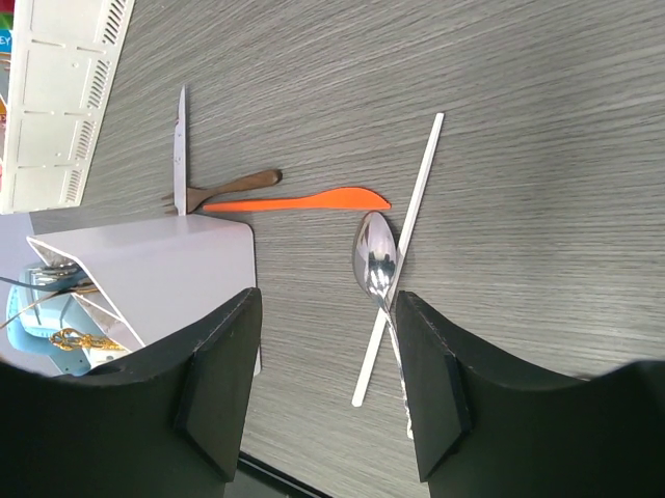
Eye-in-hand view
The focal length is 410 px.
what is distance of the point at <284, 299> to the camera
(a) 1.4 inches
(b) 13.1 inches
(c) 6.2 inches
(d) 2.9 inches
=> b
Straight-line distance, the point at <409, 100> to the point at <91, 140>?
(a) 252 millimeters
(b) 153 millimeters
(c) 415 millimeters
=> c
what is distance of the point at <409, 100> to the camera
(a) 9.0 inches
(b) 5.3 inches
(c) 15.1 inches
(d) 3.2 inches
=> a
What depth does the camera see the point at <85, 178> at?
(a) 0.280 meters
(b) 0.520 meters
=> b
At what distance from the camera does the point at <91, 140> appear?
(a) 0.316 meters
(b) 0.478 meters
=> b
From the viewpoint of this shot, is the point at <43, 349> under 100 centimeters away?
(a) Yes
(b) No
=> a
